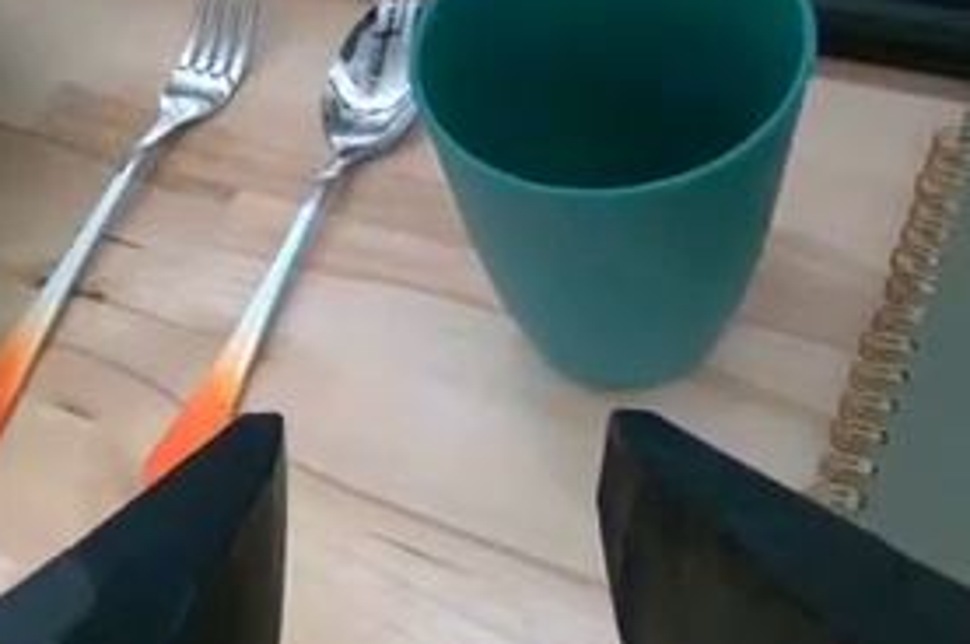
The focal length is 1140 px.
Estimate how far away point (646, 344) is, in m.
0.26
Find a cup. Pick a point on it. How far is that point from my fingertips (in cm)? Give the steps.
Where the fingertips would meet: pixel (451, 465), depth ≈ 10.9 cm
Cup: pixel (611, 124), depth ≈ 27.9 cm
Forward = object depth - fingertip depth = 27.9 - 10.9 = 17.0 cm
Right of the fingertips ≈ 5.6 cm
Down from the fingertips ≈ -5.5 cm
Total distance = √(forward² + right² + down²) = √(17.0² + 5.6² + (-5.5)²) = 18.7 cm
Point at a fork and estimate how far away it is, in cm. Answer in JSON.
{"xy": [57, 288], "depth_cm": 35.5}
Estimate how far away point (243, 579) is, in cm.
8.2
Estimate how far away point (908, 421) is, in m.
0.27
